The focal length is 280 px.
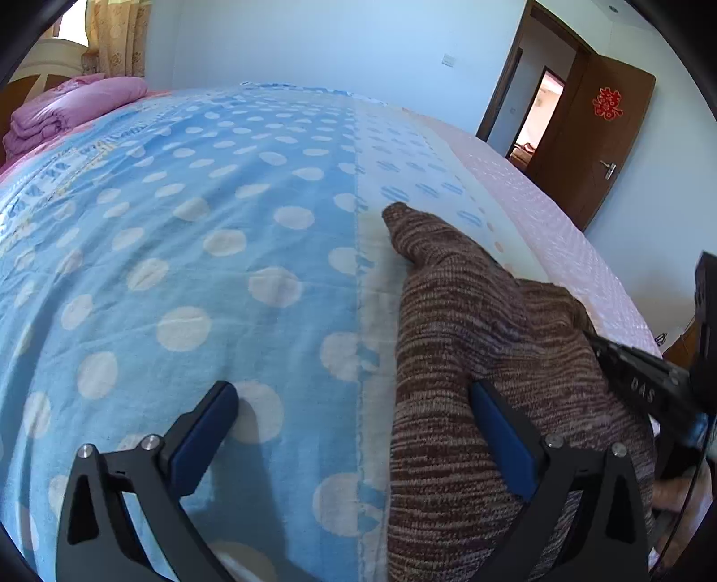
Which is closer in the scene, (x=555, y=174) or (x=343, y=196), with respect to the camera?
(x=343, y=196)

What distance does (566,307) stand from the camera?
0.522 feet

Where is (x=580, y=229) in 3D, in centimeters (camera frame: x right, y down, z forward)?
(176.6, -58.3, 149.3)

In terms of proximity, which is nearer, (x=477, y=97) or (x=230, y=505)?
(x=230, y=505)

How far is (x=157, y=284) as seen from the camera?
13.2cm

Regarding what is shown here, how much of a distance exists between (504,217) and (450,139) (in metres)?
0.45

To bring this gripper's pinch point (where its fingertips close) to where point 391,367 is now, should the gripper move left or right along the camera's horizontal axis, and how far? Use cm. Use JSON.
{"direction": "right", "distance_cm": 2.1}

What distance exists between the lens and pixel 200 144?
0.28m

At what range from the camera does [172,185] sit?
0.20 metres

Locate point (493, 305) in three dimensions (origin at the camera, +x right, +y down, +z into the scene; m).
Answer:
(0.072, 0.000, 0.126)

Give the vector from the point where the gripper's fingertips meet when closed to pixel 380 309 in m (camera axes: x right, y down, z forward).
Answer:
(0.017, -0.033, 0.024)

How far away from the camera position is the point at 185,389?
0.328ft

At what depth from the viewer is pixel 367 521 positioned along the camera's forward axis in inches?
3.21

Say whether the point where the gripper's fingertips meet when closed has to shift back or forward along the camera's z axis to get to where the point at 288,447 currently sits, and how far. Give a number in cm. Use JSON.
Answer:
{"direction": "back", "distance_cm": 3.4}

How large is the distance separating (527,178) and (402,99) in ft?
4.66

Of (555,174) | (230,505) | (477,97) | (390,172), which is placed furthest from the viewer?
(555,174)

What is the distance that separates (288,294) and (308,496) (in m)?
0.10

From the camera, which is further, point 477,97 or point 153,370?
point 477,97

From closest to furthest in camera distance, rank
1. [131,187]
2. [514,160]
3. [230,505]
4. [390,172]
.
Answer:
[230,505]
[131,187]
[390,172]
[514,160]

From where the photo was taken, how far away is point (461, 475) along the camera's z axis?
7.8cm

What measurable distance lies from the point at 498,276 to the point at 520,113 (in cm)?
428.0

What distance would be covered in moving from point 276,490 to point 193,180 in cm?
26.3

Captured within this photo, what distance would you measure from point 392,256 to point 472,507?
158 millimetres

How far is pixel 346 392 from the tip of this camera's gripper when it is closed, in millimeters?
13

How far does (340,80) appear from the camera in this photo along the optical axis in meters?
1.42

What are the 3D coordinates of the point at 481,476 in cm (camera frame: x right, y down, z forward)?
(4.7, 6.1, 7.7)

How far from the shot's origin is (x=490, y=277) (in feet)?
0.45
